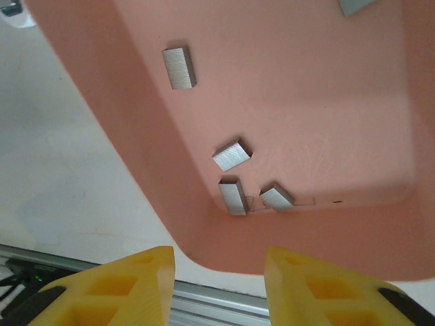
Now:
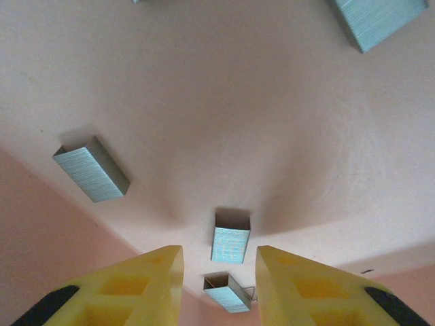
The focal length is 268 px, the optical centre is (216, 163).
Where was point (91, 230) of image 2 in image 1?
[161, 111]
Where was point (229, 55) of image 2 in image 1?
out of view
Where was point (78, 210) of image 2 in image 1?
[158, 95]
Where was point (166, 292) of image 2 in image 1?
on the gripper
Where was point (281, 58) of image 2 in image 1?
out of view
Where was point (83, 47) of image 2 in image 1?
out of view
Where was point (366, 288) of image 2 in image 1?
on the gripper
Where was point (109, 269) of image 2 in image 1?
on the gripper
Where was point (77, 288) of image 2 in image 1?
on the gripper
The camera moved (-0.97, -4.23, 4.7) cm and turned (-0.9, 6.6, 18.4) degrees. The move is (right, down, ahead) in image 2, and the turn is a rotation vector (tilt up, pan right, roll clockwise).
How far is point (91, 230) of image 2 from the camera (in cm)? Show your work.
Same point in image 1: (161, 111)
Lens distortion: small
Without the rotation = (161, 111) rotated by (0.9, -6.6, -18.4) degrees = (113, 131)
Disparity in y = 131 - 230 = -99 px
Pixels from centre = 131 - 163 = -32 px
Depth = (focal length * move down - pixels from centre * move ahead) / disparity = (268 * (-4.23) - (-32) * 4.7) / (-99) = (-1133.64 - (-150.4)) / (-99) = -983.24 / (-99) = 9.9 cm
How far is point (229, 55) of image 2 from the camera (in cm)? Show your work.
Same point in image 1: out of view, so can't triangulate
Depth by eye: about 6.0 cm
